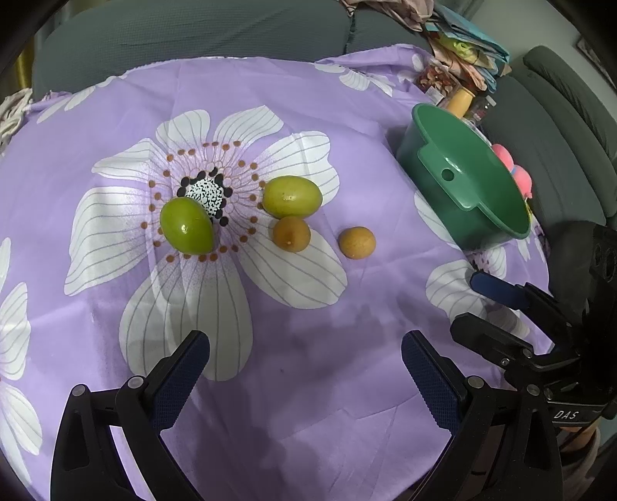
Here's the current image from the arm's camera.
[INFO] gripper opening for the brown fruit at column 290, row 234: 2.6 centimetres
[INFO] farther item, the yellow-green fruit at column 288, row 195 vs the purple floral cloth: The yellow-green fruit
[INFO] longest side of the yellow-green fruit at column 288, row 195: 4.5 centimetres
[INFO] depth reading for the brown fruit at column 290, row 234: 16.1 centimetres
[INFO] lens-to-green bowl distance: 16.1 centimetres
